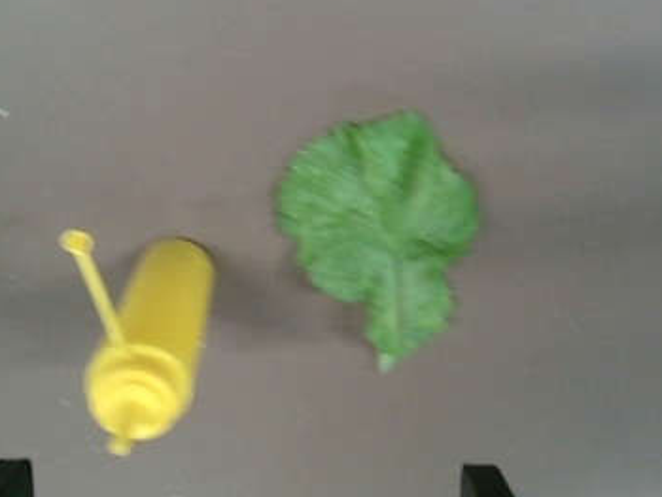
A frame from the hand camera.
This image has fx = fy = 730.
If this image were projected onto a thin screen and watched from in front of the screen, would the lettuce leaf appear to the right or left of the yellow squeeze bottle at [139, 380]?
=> right
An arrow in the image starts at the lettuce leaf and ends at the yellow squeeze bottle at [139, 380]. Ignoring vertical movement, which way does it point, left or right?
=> left
